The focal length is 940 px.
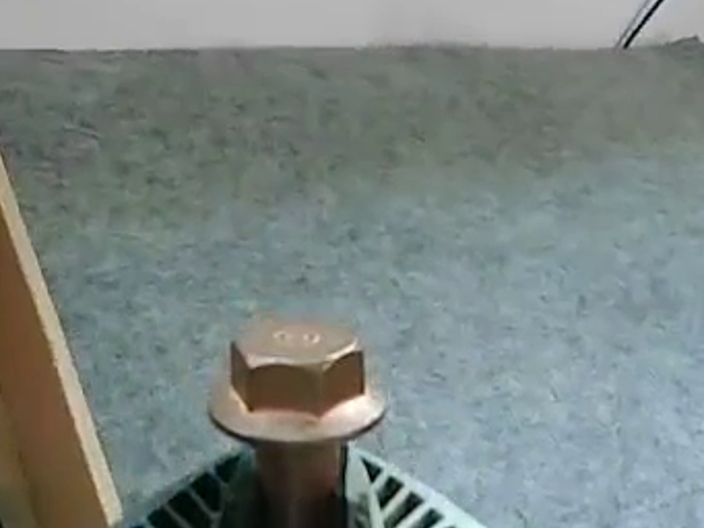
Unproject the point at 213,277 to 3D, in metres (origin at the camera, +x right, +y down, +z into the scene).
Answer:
(-0.052, 0.005, 0.349)

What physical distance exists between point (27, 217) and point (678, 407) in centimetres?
28.2

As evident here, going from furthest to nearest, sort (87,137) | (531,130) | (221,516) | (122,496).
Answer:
(531,130), (87,137), (122,496), (221,516)

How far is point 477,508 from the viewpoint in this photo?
33.6 cm

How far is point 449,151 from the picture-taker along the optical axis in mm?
468

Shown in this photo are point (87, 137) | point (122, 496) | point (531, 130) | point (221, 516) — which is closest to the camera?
point (221, 516)

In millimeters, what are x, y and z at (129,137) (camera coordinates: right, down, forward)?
(-90, -51, 379)

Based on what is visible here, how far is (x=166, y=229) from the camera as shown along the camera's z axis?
35.5 cm

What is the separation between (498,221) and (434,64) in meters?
0.112

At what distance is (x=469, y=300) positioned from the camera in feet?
1.332

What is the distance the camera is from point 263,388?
10.7 centimetres

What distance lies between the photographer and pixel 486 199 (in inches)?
17.94

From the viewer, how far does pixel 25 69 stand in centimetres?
38.0

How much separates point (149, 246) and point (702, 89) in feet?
1.408

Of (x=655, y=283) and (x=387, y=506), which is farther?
(x=655, y=283)

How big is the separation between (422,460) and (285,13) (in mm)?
261

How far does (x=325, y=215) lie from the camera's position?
0.400 meters

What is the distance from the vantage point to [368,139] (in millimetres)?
447

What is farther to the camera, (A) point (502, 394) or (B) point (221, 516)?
(A) point (502, 394)

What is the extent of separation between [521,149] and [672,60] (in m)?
0.204

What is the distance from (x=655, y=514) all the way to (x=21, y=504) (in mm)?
240

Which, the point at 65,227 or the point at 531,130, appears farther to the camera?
the point at 531,130

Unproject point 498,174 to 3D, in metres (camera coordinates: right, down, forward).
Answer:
(0.073, -0.044, 0.474)
